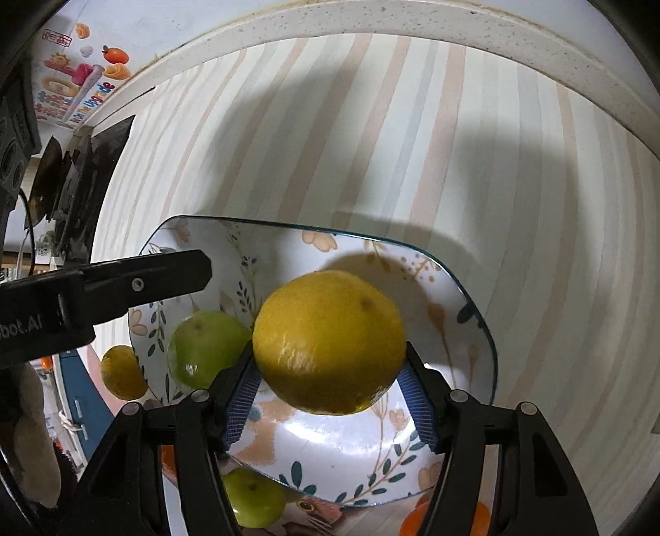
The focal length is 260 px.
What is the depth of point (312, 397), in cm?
8.5
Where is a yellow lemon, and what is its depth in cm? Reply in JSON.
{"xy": [328, 337], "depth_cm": 8.2}
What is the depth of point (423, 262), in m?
0.106
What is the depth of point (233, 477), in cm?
13.4
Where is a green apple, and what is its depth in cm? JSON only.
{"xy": [207, 343], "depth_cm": 10.9}
